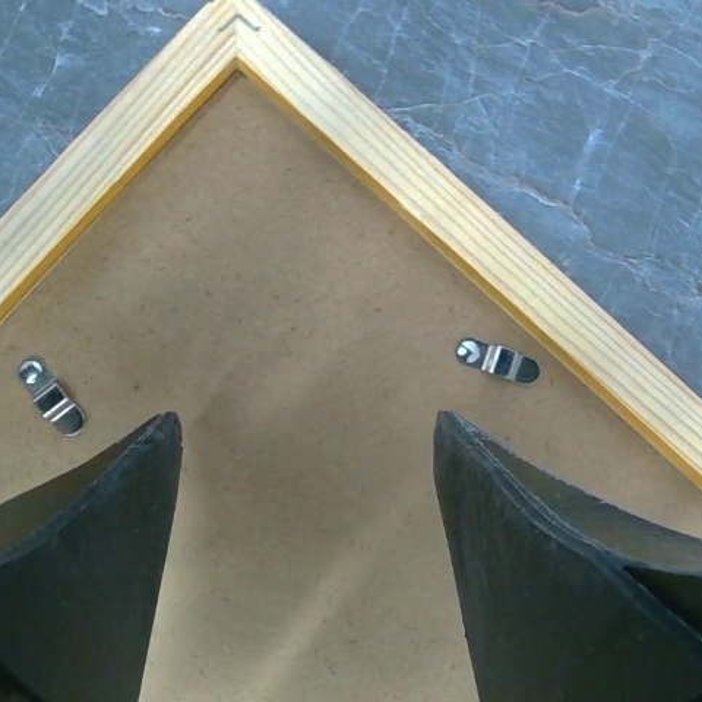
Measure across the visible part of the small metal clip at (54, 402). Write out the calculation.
Real size ≈ 2.3 cm
Edge pixels: (22, 362), (78, 432)
Size in pixels = √((78 - 22)² + (432 - 362)²) = 90 px
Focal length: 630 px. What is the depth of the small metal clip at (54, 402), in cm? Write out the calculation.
Depth = focal length × real size / size in pixels = 630 × 2.3 / 90 = 16.1 cm
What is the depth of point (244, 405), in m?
0.164
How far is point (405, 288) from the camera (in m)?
0.169
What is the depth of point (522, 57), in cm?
18.1
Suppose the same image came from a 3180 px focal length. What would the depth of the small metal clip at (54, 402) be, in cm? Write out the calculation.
Depth = focal length × real size / size in pixels = 3180 × 2.3 / 90 = 81.3 cm
